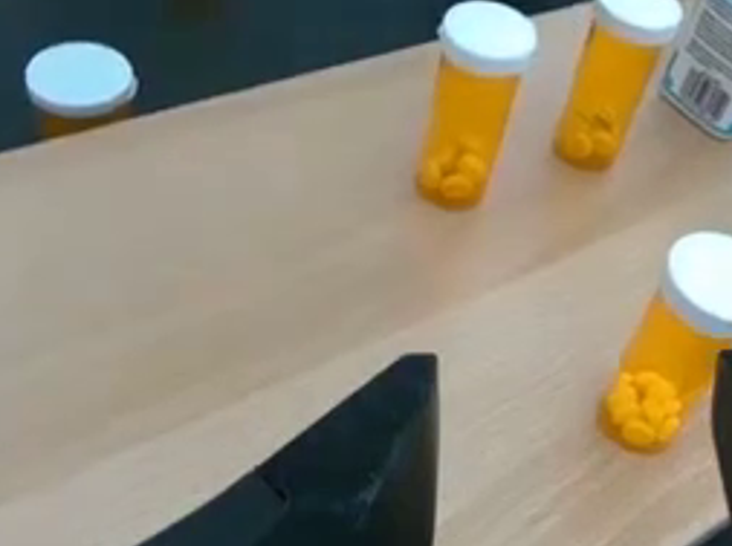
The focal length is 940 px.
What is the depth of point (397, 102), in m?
0.323
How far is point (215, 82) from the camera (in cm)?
52.9
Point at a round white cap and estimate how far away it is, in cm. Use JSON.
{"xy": [79, 76], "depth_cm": 41.6}
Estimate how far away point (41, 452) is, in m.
0.213
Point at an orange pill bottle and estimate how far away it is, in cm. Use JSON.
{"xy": [716, 299], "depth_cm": 20.5}
